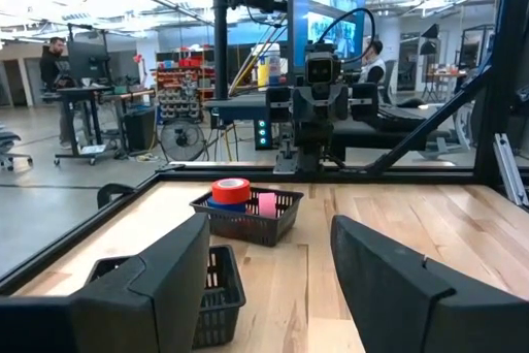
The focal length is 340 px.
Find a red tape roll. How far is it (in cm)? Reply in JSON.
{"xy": [231, 189], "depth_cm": 51.5}
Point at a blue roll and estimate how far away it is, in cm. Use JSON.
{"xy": [238, 207], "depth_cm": 52.0}
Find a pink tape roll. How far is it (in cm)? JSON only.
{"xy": [265, 197], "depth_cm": 49.3}
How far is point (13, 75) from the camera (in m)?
4.782
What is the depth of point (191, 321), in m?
0.086
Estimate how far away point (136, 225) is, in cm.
57.5
